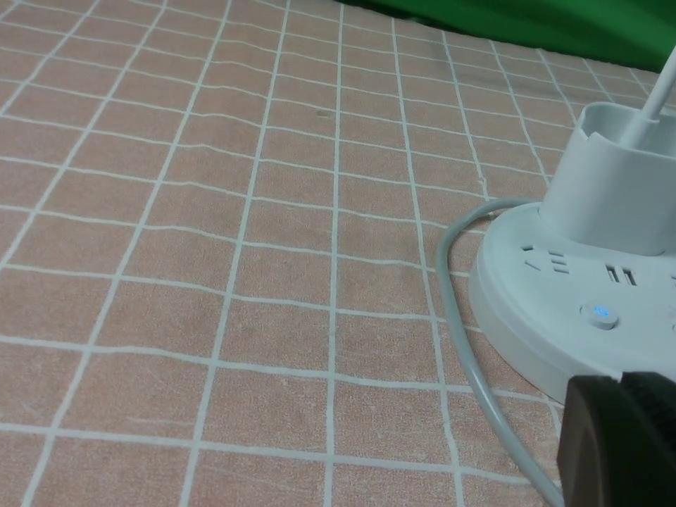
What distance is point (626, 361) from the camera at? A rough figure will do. 10 inches
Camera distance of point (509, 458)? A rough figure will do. 10 inches
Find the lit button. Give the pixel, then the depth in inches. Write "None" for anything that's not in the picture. (601, 315), 11 inches
